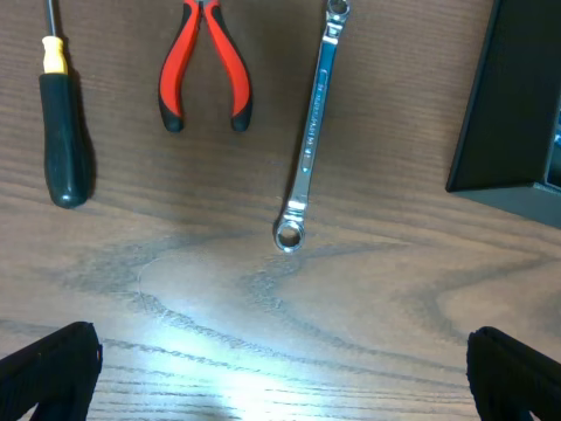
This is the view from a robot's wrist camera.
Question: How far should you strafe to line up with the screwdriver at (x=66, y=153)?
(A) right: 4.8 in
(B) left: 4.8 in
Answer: (B) left: 4.8 in

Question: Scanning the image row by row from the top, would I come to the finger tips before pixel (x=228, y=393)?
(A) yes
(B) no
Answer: (A) yes

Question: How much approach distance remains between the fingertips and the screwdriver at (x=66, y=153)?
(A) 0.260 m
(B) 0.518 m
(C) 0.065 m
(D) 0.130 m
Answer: (D) 0.130 m

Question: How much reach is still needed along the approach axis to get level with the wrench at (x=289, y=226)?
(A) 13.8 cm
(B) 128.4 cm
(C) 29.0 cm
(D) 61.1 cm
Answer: (A) 13.8 cm

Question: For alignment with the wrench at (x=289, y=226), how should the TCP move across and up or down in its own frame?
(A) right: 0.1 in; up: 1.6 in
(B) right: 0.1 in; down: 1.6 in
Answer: (B) right: 0.1 in; down: 1.6 in

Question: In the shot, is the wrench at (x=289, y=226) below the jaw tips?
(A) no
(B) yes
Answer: (A) no

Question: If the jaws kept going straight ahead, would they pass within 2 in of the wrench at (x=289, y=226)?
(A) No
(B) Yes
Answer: (B) Yes

